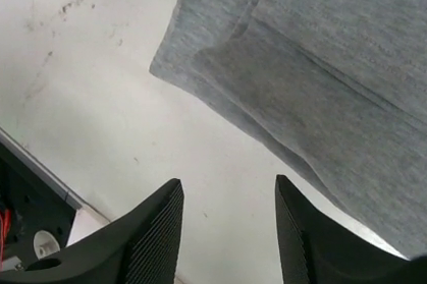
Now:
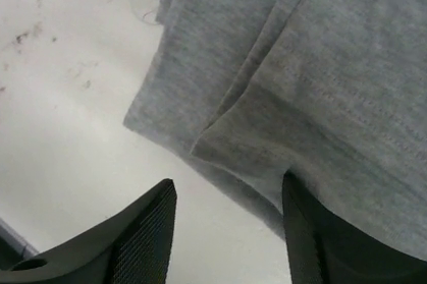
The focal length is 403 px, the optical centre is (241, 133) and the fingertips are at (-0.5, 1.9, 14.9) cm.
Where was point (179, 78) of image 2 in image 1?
[194, 27]
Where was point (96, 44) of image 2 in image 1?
[127, 5]
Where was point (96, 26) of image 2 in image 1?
out of view
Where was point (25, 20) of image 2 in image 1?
out of view
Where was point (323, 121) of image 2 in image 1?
[309, 47]
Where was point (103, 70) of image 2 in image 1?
[133, 28]
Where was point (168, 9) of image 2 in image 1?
out of view
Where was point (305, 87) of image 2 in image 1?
[294, 19]
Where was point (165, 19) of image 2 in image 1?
out of view
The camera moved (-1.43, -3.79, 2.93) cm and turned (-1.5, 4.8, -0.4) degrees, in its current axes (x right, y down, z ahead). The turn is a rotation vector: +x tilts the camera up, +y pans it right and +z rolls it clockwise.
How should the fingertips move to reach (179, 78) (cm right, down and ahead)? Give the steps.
In image 1: (194, 27)
Lens distortion: small
Corrected for the turn = (194, 27) rotated by (1.5, -4.8, 0.4) degrees = (160, 14)
Disparity in y = 14 - 78 = -64 px
Pixels from centre = 14 - 133 = -119 px
Depth = (focal length * move down - pixels from centre * move ahead) / disparity = (403 * (-3.79) - (-119) * 2.93) / (-64) = (-1527.37 - (-348.67)) / (-64) = -1178.7 / (-64) = 18.4 cm
Right of the camera = (x - centre x) * depth / focal length = (179 - 241) * 18.4 / 403 = -2.8 cm
Down from the camera = (y - centre y) * depth / focal length = (78 - 133) * 18.4 / 403 = -2.5 cm
From the fingertips = (right, down, depth) - fingertips = (-2.8, -2.5, 18.4) - (-0.5, 1.9, 14.9) = (-2.3, -4.4, 3.5) cm
Between the fingers? no
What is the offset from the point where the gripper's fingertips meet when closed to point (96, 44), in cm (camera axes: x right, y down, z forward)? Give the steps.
In image 1: (127, 5)
Lens distortion: small
Corrected for the turn = (127, 5) rotated by (1.5, -4.8, 0.4) degrees = (89, -11)
Disparity in y = -11 - 44 = -55 px
Pixels from centre = -11 - 133 = -144 px
Depth = (focal length * move down - pixels from centre * move ahead) / disparity = (403 * (-3.79) - (-144) * 2.93) / (-55) = (-1527.37 - (-421.92)) / (-55) = -1105.45 / (-55) = 20.1 cm
Right of the camera = (x - centre x) * depth / focal length = (96 - 241) * 20.1 / 403 = -7.2 cm
Down from the camera = (y - centre y) * depth / focal length = (44 - 133) * 20.1 / 403 = -4.4 cm
From the fingertips = (right, down, depth) - fingertips = (-7.2, -4.4, 20.1) - (-0.5, 1.9, 14.9) = (-6.7, -6.3, 5.2) cm
Between the fingers? no
